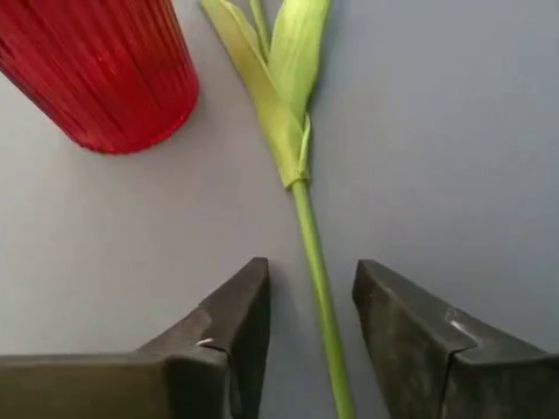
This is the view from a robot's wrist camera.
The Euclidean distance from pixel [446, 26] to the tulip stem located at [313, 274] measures 0.091 meters.
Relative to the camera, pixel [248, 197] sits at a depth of 0.105 meters.
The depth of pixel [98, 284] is 0.099 meters.
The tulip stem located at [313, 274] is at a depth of 0.097 meters.
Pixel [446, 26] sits 0.120 meters from the camera.
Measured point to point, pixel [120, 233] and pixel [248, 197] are 0.036 meters apart.
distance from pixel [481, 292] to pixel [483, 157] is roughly 0.038 meters
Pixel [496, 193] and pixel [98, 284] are 0.110 meters apart.
